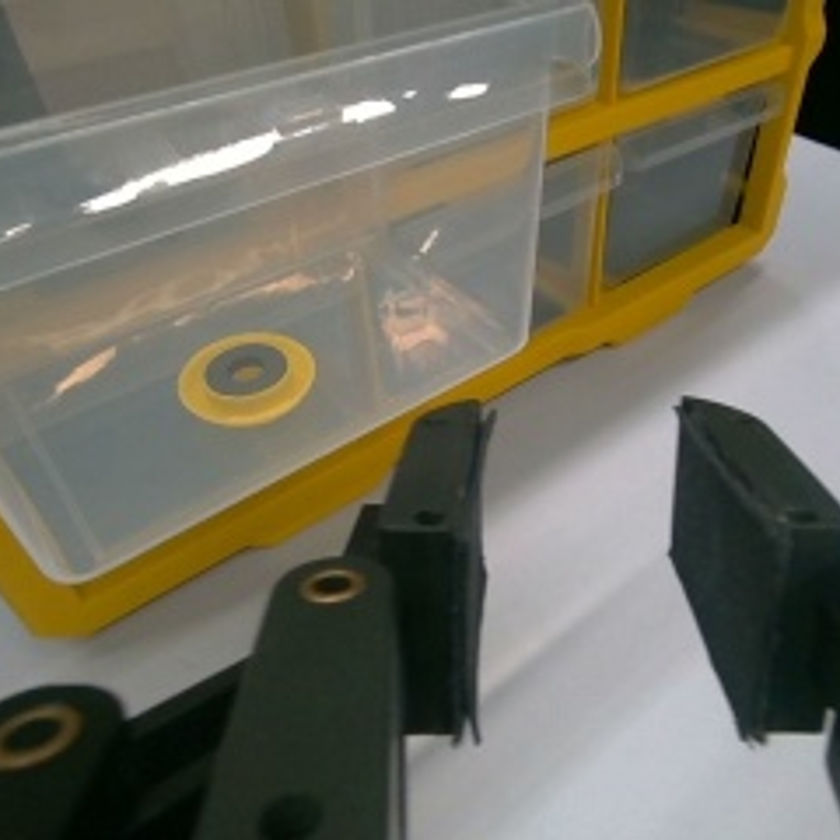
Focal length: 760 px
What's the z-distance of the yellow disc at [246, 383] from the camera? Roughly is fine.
14 cm
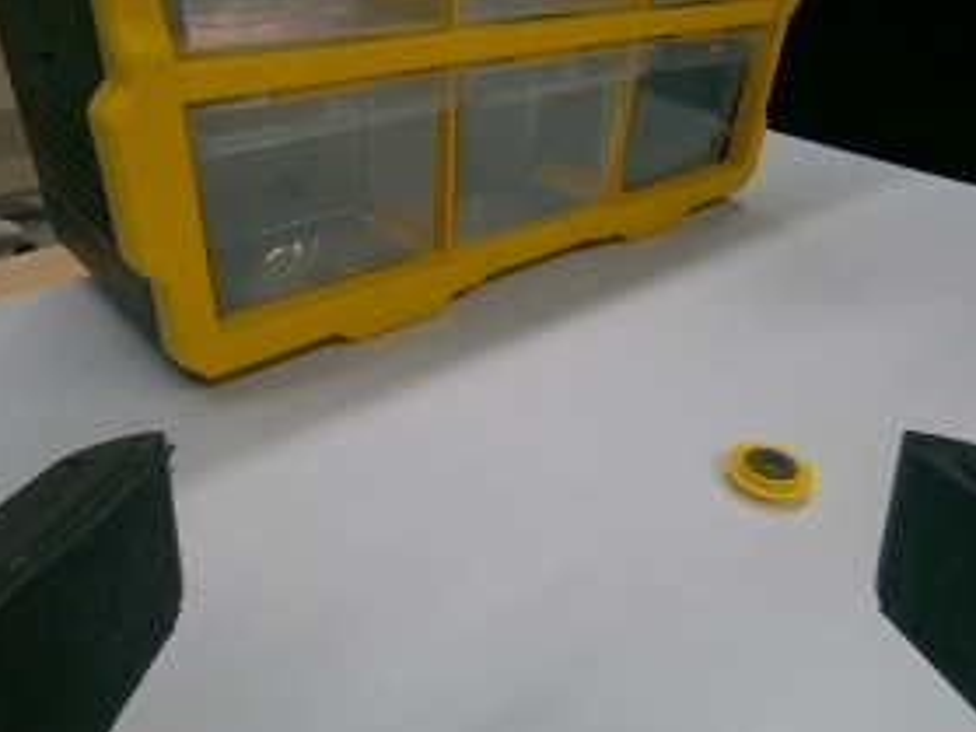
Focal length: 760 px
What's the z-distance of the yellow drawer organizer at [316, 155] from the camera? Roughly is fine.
29 cm
